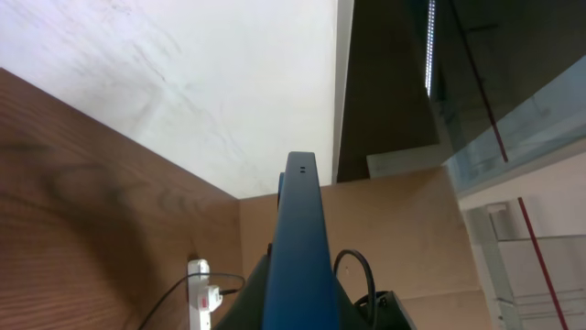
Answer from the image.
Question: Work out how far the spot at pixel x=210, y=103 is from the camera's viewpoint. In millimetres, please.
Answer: 437 mm.

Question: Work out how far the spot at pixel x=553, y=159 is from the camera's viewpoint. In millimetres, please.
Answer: 1918 mm.

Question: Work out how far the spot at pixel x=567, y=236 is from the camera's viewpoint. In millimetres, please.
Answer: 2626 mm.

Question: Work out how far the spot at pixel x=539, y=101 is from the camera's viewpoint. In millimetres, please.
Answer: 2450 mm.

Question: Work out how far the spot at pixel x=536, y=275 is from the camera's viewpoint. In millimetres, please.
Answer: 2666 mm.

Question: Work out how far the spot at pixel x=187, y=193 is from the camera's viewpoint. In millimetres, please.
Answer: 707 mm.

